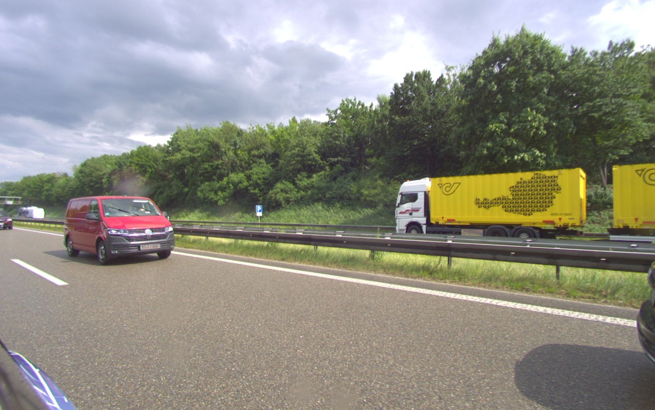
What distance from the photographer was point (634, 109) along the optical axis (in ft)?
85.9

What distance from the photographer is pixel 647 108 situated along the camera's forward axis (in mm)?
26511

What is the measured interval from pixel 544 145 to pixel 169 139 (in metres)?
71.3

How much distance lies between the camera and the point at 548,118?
26.4 metres

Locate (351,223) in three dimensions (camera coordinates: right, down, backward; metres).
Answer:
(2.54, 1.98, -38.09)

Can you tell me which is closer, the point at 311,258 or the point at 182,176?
the point at 311,258

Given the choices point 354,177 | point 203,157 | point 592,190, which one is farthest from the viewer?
point 203,157

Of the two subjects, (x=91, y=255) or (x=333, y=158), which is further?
(x=333, y=158)

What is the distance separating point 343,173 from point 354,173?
6779 mm

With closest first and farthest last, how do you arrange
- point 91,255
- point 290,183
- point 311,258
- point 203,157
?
point 311,258 → point 91,255 → point 290,183 → point 203,157

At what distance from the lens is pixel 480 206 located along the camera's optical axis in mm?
19699

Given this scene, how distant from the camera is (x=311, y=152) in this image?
50571mm

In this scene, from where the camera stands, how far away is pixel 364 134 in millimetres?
48325

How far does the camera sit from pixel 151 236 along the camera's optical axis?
36.7 feet

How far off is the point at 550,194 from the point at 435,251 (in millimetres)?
13340

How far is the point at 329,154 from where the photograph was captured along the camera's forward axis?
2047 inches

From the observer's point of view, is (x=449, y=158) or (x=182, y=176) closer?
(x=449, y=158)

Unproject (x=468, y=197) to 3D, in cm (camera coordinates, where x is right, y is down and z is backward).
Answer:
(795, -43, -2016)

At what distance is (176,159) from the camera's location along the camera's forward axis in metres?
64.2

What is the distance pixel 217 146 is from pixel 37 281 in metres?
63.7

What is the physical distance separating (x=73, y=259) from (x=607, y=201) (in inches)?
839

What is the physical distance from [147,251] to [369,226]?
26639mm

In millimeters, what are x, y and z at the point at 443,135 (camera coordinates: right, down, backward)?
(14129, -8177, -43345)
